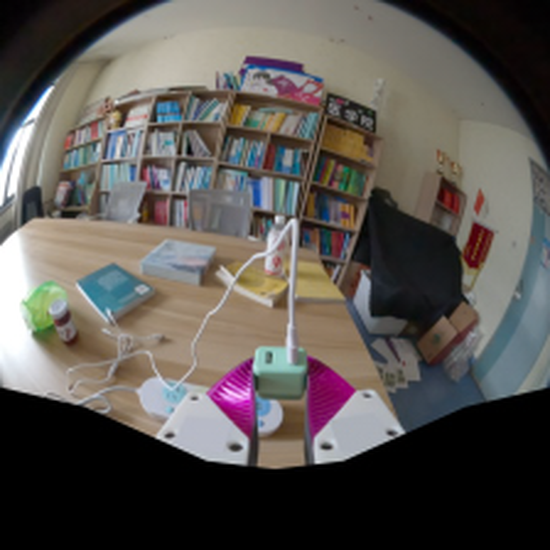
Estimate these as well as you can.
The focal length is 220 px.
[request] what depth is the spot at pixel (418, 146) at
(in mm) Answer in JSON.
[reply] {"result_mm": 1721}
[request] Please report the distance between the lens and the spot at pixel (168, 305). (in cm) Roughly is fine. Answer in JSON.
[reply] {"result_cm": 49}
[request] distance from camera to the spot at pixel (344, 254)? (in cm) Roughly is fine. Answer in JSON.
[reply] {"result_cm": 207}
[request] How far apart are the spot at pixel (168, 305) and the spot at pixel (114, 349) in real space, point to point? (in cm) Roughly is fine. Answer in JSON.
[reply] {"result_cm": 20}
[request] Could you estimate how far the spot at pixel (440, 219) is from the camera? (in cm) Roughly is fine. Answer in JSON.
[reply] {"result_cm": 208}
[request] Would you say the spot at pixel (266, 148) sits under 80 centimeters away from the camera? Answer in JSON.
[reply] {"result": false}
